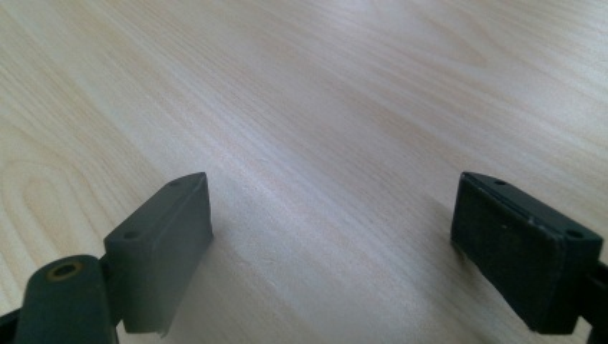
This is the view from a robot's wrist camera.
[INFO] deeper of the surface at <35, 17> and the surface at <300, 194>: the surface at <35, 17>
[INFO] the surface at <387, 63> distance from lens: 140 millimetres
[INFO] direct distance the surface at <218, 116>–the surface at <364, 271>: 81 millimetres
[INFO] which nearer the surface at <364, 271> or the surface at <310, 63>: the surface at <364, 271>
[INFO] Euclidean distance the surface at <387, 63> to the surface at <98, 52>: 136 millimetres
